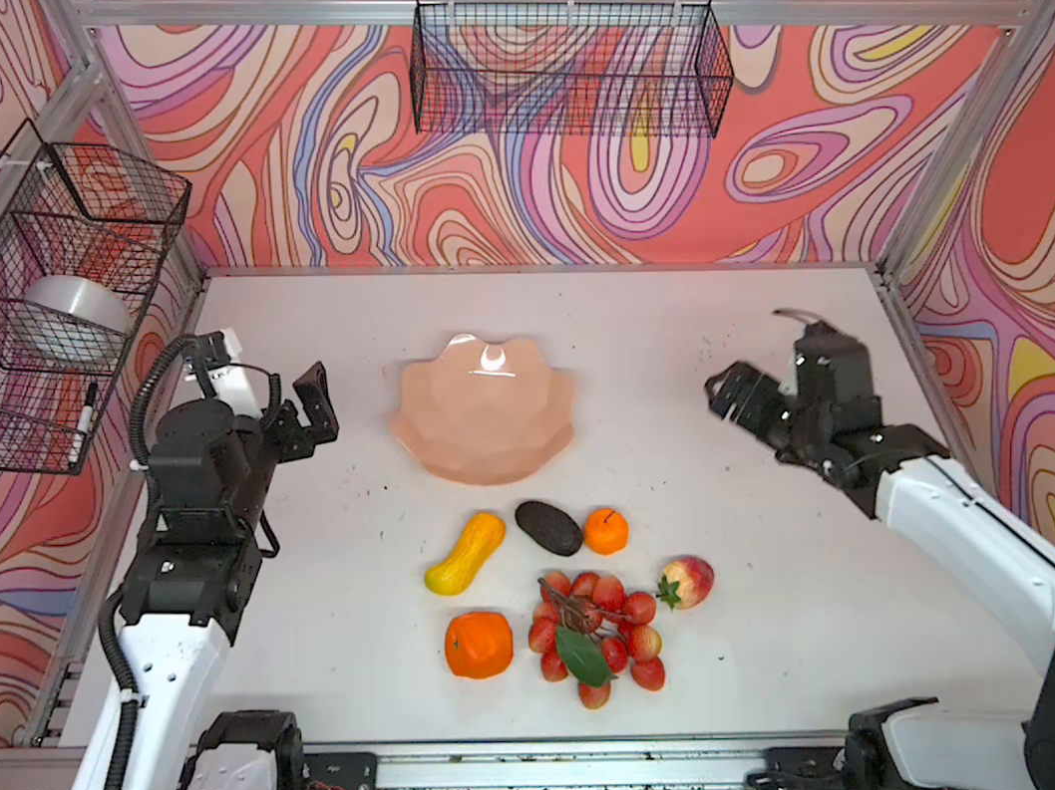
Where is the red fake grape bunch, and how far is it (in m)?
(589, 628), 0.822 m
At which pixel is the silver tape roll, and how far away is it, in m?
(84, 294), 0.762 m
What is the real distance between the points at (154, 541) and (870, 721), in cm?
64.2
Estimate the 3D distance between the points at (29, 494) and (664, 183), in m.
0.968
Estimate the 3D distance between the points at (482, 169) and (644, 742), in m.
0.804
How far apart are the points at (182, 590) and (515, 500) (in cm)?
49.1
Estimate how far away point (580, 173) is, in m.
1.154
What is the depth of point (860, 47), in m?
0.996
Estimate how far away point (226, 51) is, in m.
0.985
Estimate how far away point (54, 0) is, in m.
0.888
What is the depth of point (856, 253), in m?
1.290
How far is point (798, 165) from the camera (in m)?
1.146
